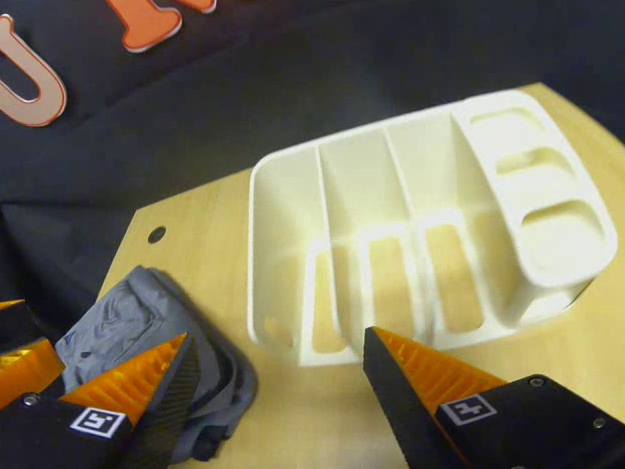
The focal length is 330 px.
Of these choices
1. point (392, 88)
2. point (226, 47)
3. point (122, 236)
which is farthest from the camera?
point (122, 236)

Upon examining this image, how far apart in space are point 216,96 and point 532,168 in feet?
1.70

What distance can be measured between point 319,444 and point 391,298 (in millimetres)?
208

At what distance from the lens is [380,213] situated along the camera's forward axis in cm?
43.1

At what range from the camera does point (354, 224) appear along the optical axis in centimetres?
44.3

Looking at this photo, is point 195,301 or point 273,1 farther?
point 195,301

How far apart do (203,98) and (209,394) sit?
1.783 feet

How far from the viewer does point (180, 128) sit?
22.56 inches

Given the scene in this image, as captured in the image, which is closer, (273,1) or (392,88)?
(273,1)

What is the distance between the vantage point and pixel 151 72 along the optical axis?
444mm

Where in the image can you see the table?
(574, 340)

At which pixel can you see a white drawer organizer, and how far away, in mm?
(426,231), 415 mm

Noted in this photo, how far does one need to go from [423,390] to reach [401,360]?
24mm

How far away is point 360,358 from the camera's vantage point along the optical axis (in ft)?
1.08

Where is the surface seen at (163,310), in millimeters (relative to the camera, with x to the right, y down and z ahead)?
(-218, 134, 430)

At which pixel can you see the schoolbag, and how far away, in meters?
[135,321], 0.423 meters

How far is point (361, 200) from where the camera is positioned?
0.41 meters

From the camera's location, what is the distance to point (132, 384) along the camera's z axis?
0.09 m

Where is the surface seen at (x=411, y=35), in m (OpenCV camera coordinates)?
(0.181, -0.366, 0.419)

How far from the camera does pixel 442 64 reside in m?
0.47
